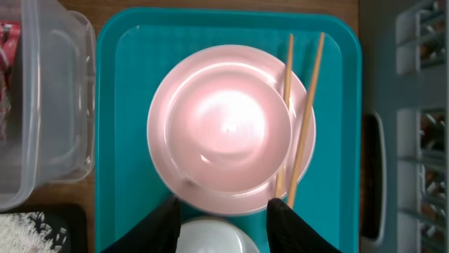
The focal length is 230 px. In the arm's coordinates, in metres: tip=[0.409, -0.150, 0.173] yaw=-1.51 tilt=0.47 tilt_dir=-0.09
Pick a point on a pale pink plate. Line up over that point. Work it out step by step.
Pale pink plate: pixel (220, 143)
Spot straight below the gripper: (212, 157)
Error right in the image ~ 0.009 m
Error up in the image ~ 0.016 m
Image right, in the arm's axes = (cos(yaw), sin(yaw)) = (cos(-1.51), sin(-1.51)) = (0.061, -0.998)
Image up, in the arm's axes = (-sin(yaw), cos(yaw)) = (0.998, 0.061)
Move = error right * image right + error up * image up = 0.009 * (0.061, -0.998) + 0.016 * (0.998, 0.061) = (0.017, -0.008) m
Target = tip + move = (0.409, -0.150) + (0.017, -0.008) = (0.426, -0.158) m
Length of the move = sqrt(0.017**2 + (-0.008)**2) = 0.019 m
Lined up before the move (within 0.02 m)? 0.019 < 0.02, so yes
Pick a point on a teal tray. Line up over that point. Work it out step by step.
Teal tray: pixel (150, 36)
Spot straight below the gripper: (212, 157)
Error right in the image ~ -0.074 m
Error up in the image ~ 0.140 m
Image right, in the arm's axes = (cos(yaw), sin(yaw)) = (cos(-1.51), sin(-1.51)) = (0.061, -0.998)
Image up, in the arm's axes = (-sin(yaw), cos(yaw)) = (0.998, 0.061)
Move = error right * image right + error up * image up = -0.074 * (0.061, -0.998) + 0.140 * (0.998, 0.061) = (0.135, 0.082) m
Target = tip + move = (0.409, -0.150) + (0.135, 0.082) = (0.544, -0.068) m
Length of the move = sqrt(0.135**2 + 0.082**2) = 0.158 m
Lined up before the move (within 0.02 m)? 0.158 >= 0.02, so no
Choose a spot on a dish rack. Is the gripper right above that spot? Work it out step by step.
Dish rack: pixel (404, 41)
Spot straight below the gripper: (212, 157)
Error right in the image ~ 0.188 m
Error up in the image ~ 0.123 m
Image right, in the arm's axes = (cos(yaw), sin(yaw)) = (cos(-1.51), sin(-1.51)) = (0.061, -0.998)
Image up, in the arm's axes = (-sin(yaw), cos(yaw)) = (0.998, 0.061)
Move = error right * image right + error up * image up = 0.188 * (0.061, -0.998) + 0.123 * (0.998, 0.061) = (0.134, -0.180) m
Target = tip + move = (0.409, -0.150) + (0.134, -0.180) = (0.543, -0.330) m
Length of the move = sqrt(0.134**2 + (-0.180)**2) = 0.224 m
Lined up (within 0.02 m)? 0.224 >= 0.02, so no
